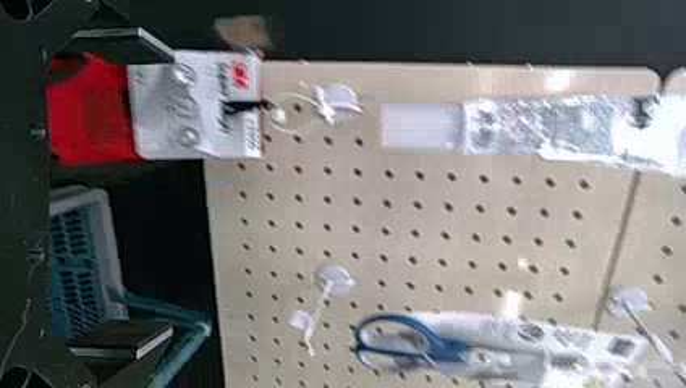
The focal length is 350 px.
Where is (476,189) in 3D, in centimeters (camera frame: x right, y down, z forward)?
(12.4, -0.3, 32.5)

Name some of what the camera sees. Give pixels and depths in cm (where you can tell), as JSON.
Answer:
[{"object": "scissors", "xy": [448, 346], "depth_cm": 26.9}, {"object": "hook", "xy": [322, 304]}]

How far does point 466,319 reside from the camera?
0.265 metres

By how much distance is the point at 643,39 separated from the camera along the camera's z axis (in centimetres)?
30.0

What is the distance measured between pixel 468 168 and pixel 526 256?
10.5 cm

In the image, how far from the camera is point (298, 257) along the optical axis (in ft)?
1.204

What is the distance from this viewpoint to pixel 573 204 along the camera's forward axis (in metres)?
0.318

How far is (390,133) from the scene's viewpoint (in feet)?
1.054

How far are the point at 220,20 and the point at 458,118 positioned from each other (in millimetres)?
247

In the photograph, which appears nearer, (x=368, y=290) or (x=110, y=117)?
(x=110, y=117)

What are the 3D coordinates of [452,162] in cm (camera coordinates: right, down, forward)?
(10.0, -2.8, 32.2)

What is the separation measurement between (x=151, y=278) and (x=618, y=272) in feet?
1.616

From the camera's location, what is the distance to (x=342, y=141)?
0.330 metres

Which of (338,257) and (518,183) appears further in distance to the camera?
(338,257)

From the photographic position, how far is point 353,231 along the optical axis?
1.152 feet

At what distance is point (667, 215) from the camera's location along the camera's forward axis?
0.311 m

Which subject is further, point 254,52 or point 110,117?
point 254,52

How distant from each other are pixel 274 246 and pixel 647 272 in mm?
362
